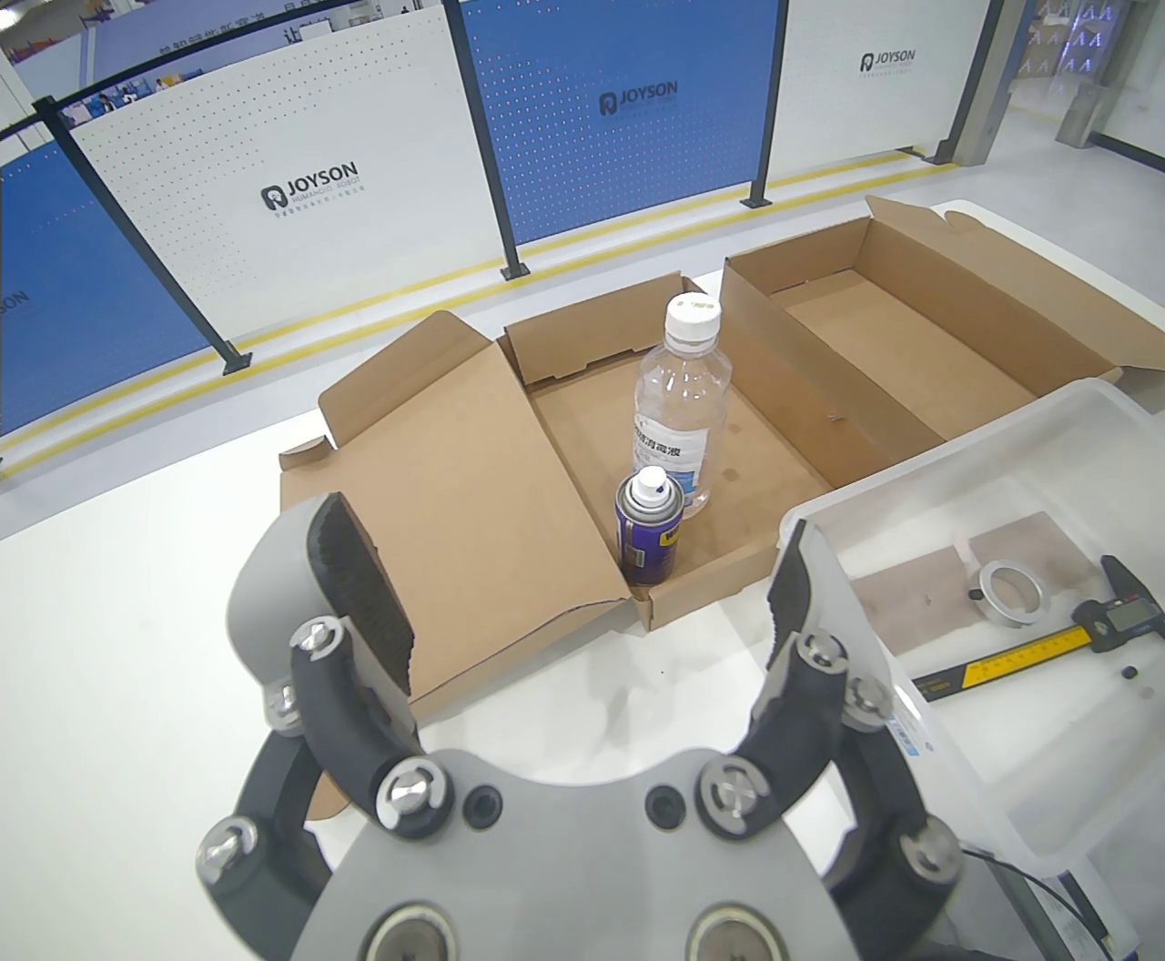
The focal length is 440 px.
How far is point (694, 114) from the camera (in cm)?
200.9
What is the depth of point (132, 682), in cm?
34.7
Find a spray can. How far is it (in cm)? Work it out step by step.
Position in the image: (647, 532)
Edge pixels: (616, 526), (679, 526)
Size in the image = 679 − 616 = 63 px
Physical size ≈ 4.0 cm
Depth = focal length × physical size ÷ size in the image = 440 × 4.0 ÷ 63 = 27.9 cm
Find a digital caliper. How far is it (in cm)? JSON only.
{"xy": [1028, 652], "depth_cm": 27.3}
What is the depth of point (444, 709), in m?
0.31
